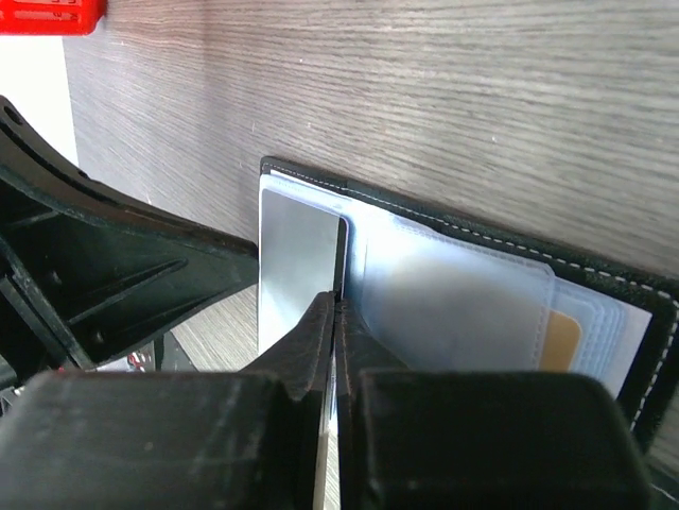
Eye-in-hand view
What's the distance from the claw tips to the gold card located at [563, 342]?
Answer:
7.7 cm
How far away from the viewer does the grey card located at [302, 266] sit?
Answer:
16.4 cm
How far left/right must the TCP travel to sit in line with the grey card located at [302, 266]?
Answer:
left: 1.2 cm
